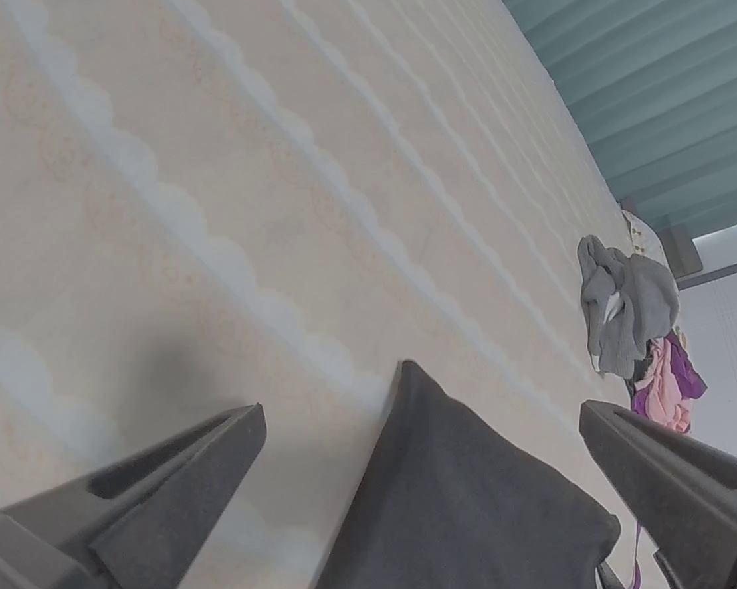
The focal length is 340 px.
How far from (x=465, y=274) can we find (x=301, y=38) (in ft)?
0.629

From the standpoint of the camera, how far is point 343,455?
0.145m

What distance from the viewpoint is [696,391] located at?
0.457 meters

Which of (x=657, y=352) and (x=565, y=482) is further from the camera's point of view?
(x=657, y=352)

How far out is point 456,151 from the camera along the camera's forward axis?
0.271m

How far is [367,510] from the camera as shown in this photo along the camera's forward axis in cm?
13.3

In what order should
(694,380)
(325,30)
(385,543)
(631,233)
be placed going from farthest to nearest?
(631,233) > (694,380) > (325,30) > (385,543)

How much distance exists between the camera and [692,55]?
738 mm

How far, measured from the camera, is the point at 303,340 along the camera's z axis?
147mm

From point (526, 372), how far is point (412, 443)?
151 mm

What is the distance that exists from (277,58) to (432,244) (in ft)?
0.481

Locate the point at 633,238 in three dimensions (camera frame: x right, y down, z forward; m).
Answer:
(0.944, -0.180, 0.995)

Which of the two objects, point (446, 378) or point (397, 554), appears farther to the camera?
point (446, 378)

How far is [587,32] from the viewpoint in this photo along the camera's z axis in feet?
2.972

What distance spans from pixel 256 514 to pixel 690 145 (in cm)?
177.5

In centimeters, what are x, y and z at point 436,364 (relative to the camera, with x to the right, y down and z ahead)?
(3.8, 4.1, 19.6)

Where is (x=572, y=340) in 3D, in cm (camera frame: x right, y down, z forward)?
(22.8, 5.9, 34.8)

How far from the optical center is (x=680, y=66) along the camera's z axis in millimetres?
793

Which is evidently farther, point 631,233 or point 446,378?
point 631,233

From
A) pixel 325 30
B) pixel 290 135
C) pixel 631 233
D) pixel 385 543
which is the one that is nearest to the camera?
pixel 385 543

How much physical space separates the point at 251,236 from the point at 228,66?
89 millimetres

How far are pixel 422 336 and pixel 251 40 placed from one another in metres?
0.191

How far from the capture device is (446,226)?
23.3cm
